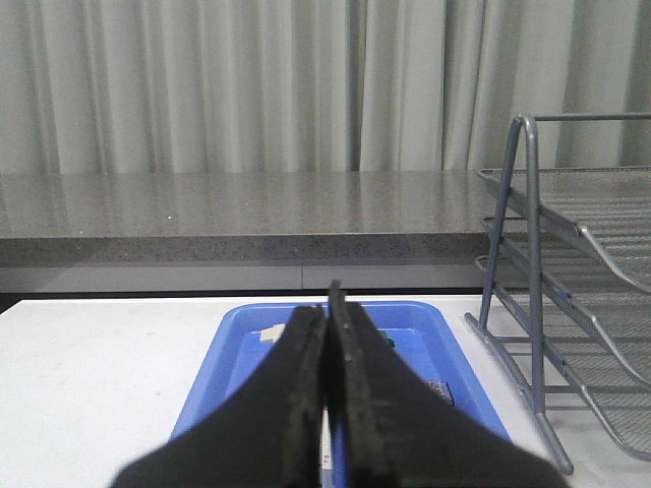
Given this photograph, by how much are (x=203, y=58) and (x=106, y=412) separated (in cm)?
101.9

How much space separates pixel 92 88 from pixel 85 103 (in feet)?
0.13

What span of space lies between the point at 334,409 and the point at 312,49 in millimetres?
1305

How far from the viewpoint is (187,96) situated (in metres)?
1.29

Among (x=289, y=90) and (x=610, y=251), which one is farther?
(x=289, y=90)

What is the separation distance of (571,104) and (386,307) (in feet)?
3.29

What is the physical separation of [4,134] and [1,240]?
2.373 ft

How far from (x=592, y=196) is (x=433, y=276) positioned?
0.23 metres

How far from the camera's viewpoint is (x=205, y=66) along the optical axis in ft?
4.26

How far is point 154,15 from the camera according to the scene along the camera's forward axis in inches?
48.98

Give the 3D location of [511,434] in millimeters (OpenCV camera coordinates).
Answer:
(161, 186, 439)

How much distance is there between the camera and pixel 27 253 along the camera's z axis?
0.73 m

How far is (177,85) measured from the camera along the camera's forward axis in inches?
50.12

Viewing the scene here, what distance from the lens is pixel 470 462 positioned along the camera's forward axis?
0.06 m

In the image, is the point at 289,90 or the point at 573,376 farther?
the point at 289,90

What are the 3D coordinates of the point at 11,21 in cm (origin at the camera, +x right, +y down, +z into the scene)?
(-77.3, -49.0, 123.2)

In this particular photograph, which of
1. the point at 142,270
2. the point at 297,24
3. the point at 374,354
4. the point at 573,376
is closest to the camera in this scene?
the point at 374,354

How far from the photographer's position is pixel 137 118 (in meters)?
1.31

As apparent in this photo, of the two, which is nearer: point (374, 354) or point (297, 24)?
point (374, 354)

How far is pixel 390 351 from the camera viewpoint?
9.2 cm

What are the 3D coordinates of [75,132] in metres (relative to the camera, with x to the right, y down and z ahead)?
(-0.646, -0.229, 1.296)

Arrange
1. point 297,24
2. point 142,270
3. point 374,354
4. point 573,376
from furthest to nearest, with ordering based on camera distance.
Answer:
point 297,24, point 142,270, point 573,376, point 374,354

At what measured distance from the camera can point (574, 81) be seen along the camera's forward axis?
131.8 cm
